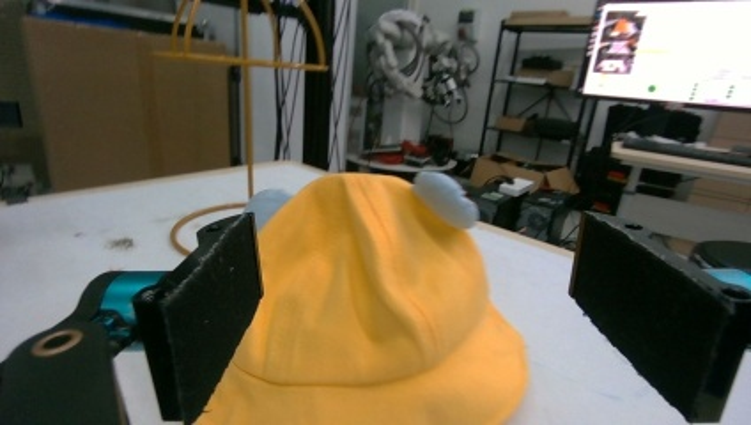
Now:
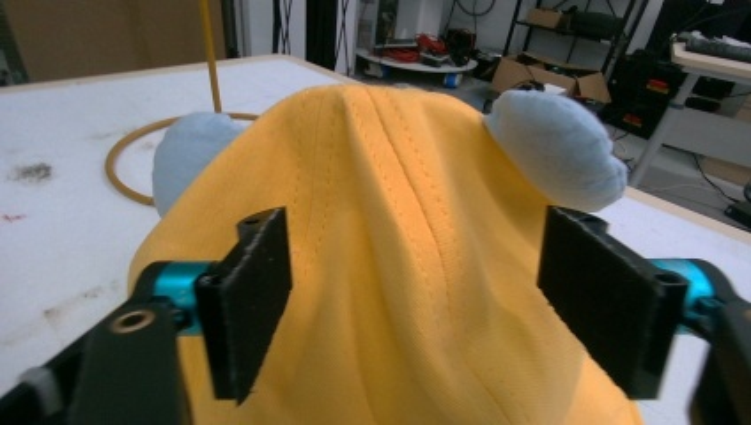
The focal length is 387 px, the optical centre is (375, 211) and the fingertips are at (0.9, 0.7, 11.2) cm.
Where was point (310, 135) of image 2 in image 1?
[326, 197]
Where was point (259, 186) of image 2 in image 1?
[299, 225]
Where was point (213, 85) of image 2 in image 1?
[249, 179]
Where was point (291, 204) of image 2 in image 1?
[316, 234]
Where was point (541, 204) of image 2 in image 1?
[442, 227]
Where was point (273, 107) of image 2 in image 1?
[307, 185]
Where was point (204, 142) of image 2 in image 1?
[273, 202]
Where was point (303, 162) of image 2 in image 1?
[323, 211]
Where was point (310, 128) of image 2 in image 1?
[327, 194]
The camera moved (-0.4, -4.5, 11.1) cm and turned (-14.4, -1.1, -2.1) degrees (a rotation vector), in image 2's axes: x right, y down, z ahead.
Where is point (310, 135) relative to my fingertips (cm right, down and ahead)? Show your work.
In image 1: (326, 197)
Lens distortion: small
Corrected for the turn = (326, 197) rotated by (14.4, 1.1, 2.1) degrees = (334, 95)
Shift in y = 95 - 135 = -40 px
Pixels from centre = 95 - 211 = -116 px
Depth = (focal length * move down - pixels from centre * move ahead) / shift = (387 * (-4.5) - (-116) * 11.1) / (-40) = (-1741.5 - (-1287.6)) / (-40) = -453.9 / (-40) = 11.3 cm
Right of the camera = (x - centre x) * depth / focal length = (310 - 375) * 11.3 / 387 = -1.9 cm
Down from the camera = (y - centre y) * depth / focal length = (135 - 211) * 11.3 / 387 = -2.2 cm
From the fingertips = (right, down, depth) - fingertips = (-1.9, -2.2, 11.3) - (0.9, 0.7, 11.2) = (-2.8, -2.9, 0.1) cm
Between the fingers? no
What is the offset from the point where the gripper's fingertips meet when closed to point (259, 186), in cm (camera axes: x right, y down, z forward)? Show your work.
In image 1: (299, 225)
Lens distortion: small
Corrected for the turn = (299, 225) rotated by (14.4, 1.1, 2.1) degrees = (306, 124)
Shift in y = 124 - 186 = -62 px
Pixels from centre = 124 - 211 = -87 px
Depth = (focal length * move down - pixels from centre * move ahead) / shift = (387 * (-4.5) - (-87) * 11.1) / (-62) = (-1741.5 - (-965.7)) / (-62) = -775.8 / (-62) = 12.5 cm
Right of the camera = (x - centre x) * depth / focal length = (259 - 375) * 12.5 / 387 = -3.7 cm
Down from the camera = (y - centre y) * depth / focal length = (186 - 211) * 12.5 / 387 = -0.8 cm
From the fingertips = (right, down, depth) - fingertips = (-3.7, -0.8, 12.5) - (0.9, 0.7, 11.2) = (-4.6, -1.5, 1.3) cm
Between the fingers? no
